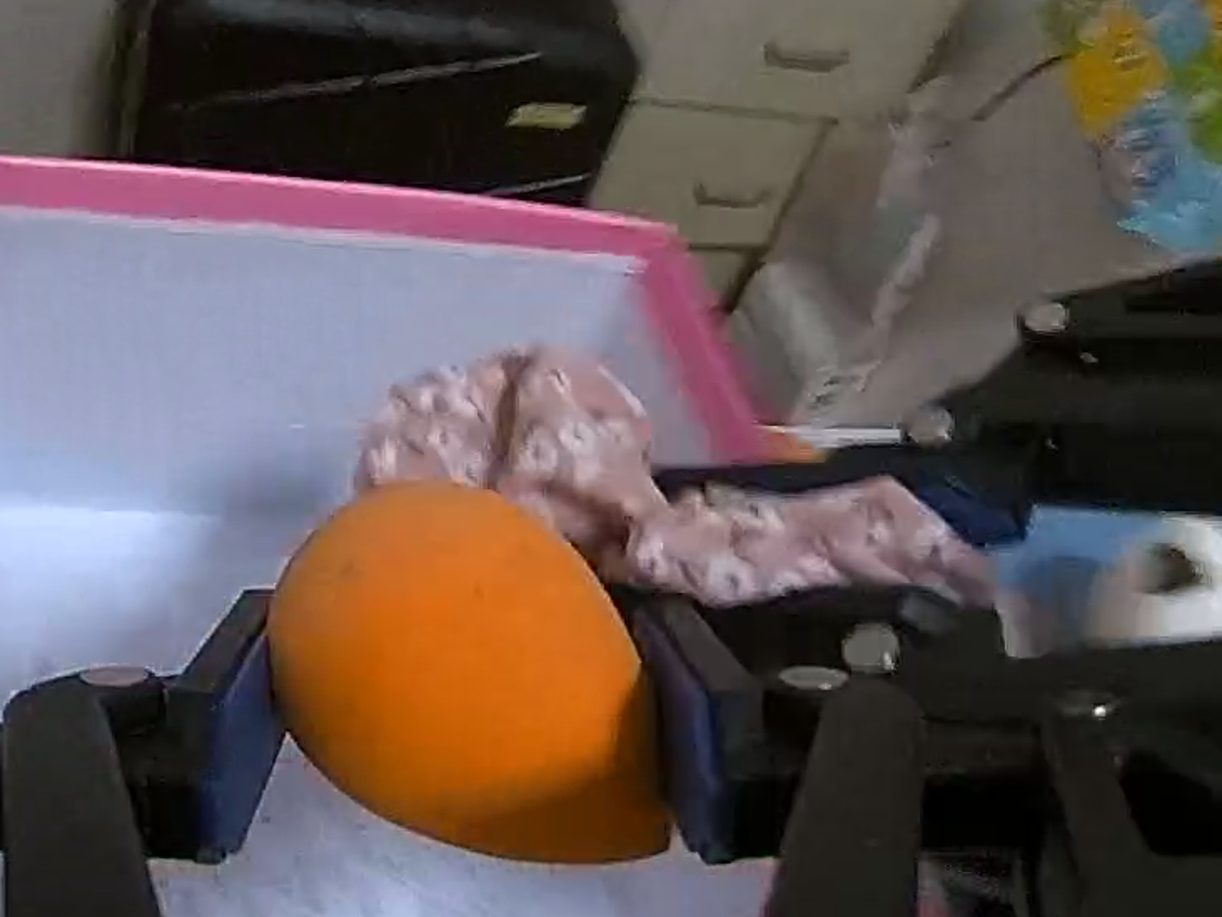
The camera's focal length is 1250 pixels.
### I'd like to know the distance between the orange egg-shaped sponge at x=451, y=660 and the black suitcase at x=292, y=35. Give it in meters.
0.687 meters

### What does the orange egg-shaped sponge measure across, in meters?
0.038 meters

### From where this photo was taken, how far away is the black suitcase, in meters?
0.764 meters

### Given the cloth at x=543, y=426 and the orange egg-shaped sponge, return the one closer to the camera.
the orange egg-shaped sponge

